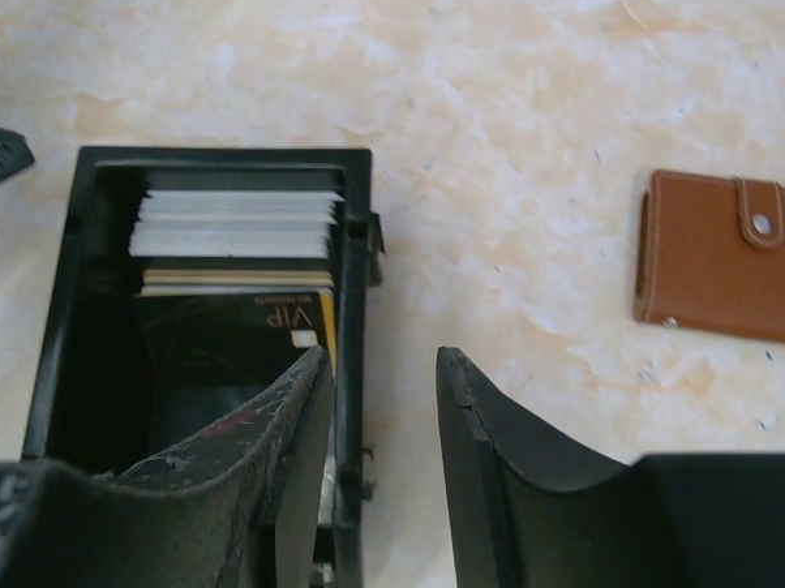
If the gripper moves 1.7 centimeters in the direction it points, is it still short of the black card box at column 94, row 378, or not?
yes
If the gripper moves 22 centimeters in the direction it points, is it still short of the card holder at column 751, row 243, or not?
no
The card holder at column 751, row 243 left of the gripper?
no
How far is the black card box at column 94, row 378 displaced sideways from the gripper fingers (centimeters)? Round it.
From here, 12 centimeters left.
